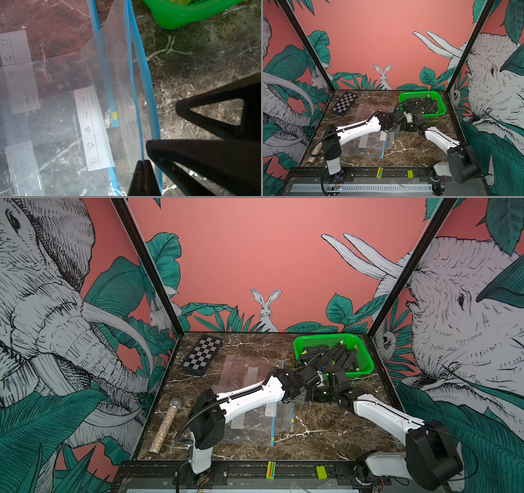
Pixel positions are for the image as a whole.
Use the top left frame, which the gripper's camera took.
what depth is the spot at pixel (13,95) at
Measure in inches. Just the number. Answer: 9.7
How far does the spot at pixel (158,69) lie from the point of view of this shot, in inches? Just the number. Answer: 8.7
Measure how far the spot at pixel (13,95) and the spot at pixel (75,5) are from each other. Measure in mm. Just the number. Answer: 191
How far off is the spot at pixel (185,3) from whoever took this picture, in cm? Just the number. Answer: 17.9
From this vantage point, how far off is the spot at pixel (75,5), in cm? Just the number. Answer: 23.5
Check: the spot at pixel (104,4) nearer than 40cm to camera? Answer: yes
